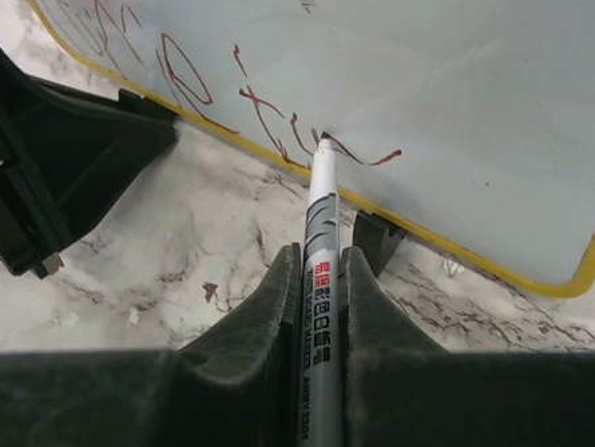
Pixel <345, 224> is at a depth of 23.4 centimetres.
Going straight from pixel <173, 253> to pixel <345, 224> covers 9.3 centimetres.
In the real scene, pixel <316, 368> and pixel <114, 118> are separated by 18.1 centimetres, point to point.
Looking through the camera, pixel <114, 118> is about 24.1 centimetres away.
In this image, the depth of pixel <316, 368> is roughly 10.0 centimetres.
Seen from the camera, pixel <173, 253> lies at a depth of 27.2 centimetres.
